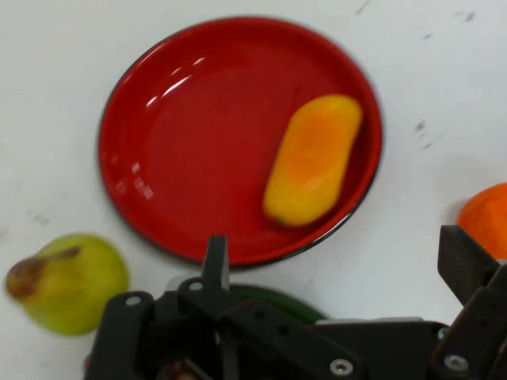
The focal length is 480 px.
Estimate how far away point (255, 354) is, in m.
0.109
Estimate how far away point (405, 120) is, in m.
0.441
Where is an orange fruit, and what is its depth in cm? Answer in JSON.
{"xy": [486, 218], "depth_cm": 34.9}
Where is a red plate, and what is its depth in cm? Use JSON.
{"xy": [190, 151], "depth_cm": 43.5}
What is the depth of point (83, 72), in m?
0.500
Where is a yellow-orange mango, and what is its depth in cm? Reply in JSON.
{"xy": [313, 157], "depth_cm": 36.7}
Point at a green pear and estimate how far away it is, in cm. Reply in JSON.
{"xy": [67, 280], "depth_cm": 34.6}
